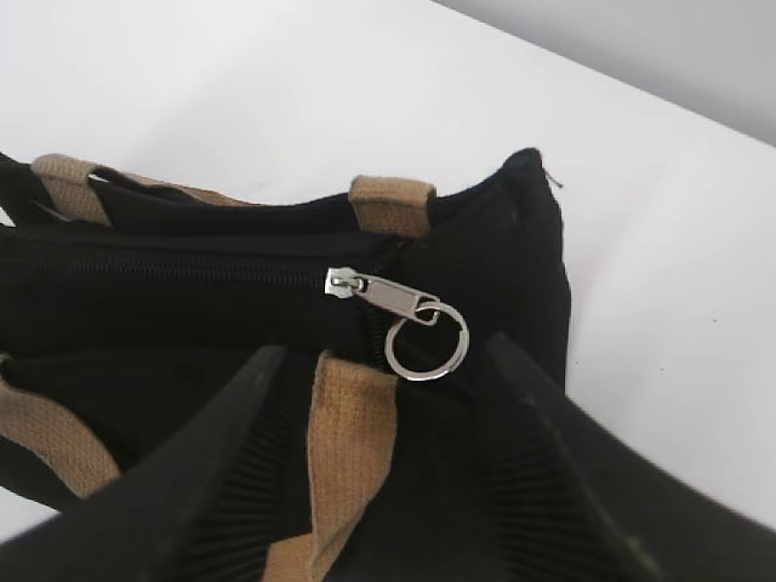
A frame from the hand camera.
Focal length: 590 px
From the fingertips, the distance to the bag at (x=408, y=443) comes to 6.0 cm.
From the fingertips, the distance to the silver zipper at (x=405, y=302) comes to 5.4 cm.
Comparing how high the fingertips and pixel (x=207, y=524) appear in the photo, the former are higher.
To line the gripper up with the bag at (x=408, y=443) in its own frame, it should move 0.7 cm to the right and 4.6 cm down.
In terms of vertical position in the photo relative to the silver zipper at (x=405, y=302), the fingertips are further down.
